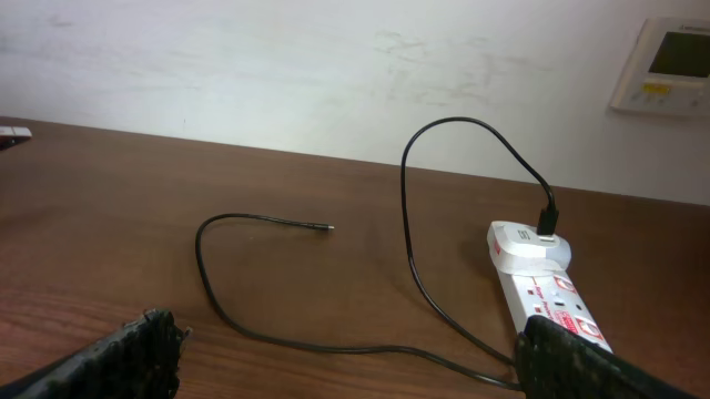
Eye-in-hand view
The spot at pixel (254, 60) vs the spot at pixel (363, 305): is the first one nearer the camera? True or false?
False

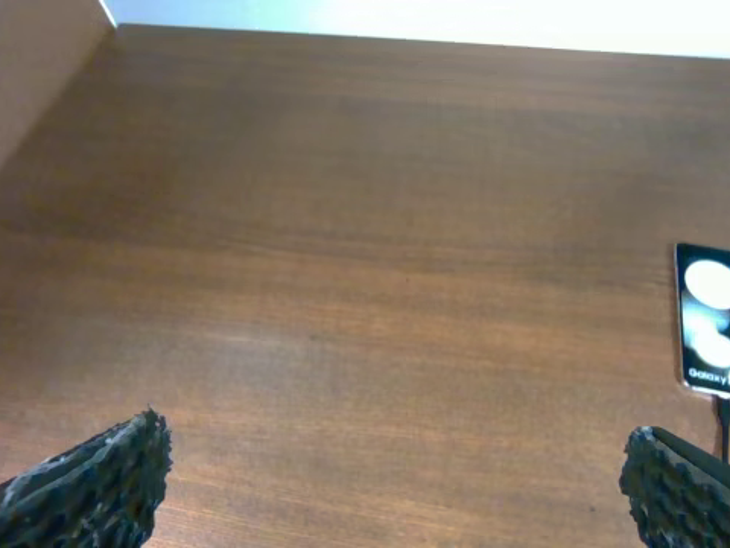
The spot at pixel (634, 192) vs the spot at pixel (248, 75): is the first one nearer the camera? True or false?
True

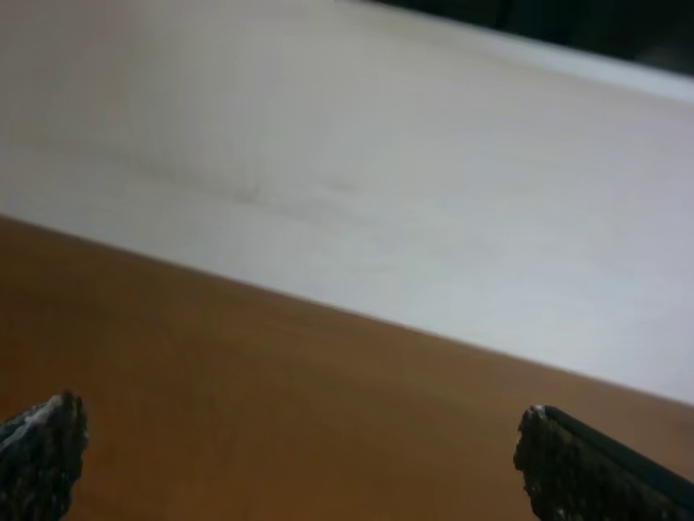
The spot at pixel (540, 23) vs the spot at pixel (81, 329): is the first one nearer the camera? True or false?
False

